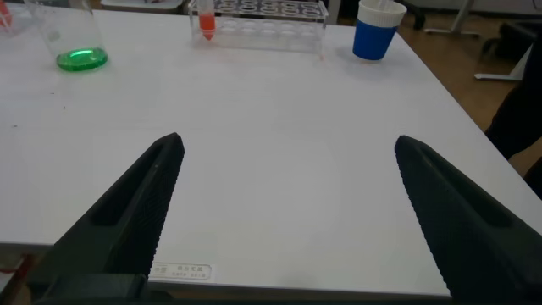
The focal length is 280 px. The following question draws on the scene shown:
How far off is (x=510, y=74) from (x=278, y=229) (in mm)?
2712

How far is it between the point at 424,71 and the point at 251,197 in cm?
41.3

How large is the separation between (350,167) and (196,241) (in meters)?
0.181

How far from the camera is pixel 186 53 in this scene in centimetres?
48.9

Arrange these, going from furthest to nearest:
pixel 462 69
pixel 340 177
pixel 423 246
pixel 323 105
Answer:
pixel 462 69
pixel 323 105
pixel 340 177
pixel 423 246

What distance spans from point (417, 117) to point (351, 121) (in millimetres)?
99

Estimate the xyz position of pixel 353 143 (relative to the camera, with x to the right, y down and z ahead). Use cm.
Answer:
(10.5, -1.4, 33.9)

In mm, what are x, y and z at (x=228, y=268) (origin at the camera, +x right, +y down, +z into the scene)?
(-32, 91, 220)

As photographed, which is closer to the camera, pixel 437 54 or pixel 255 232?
pixel 255 232

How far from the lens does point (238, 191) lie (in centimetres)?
27.6

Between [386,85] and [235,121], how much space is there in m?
0.259

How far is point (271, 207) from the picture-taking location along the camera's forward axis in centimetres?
26.5

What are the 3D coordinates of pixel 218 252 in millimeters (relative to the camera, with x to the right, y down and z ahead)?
(-42, 81, 230)

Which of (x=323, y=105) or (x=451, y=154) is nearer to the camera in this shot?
(x=451, y=154)

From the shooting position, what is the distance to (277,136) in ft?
1.115

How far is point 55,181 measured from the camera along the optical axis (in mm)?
271

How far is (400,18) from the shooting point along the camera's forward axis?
44.6 centimetres

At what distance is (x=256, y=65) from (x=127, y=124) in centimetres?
23.2

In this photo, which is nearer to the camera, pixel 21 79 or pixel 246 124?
pixel 246 124

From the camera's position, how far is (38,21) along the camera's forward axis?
370 mm

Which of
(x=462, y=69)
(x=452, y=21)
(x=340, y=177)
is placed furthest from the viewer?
(x=452, y=21)

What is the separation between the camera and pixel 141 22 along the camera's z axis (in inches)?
22.99

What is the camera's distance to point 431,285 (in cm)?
21.9
